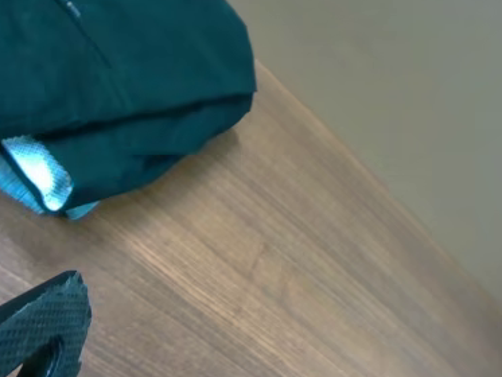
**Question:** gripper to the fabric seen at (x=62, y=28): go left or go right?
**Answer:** left

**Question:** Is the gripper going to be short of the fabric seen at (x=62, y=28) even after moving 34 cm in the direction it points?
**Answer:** no

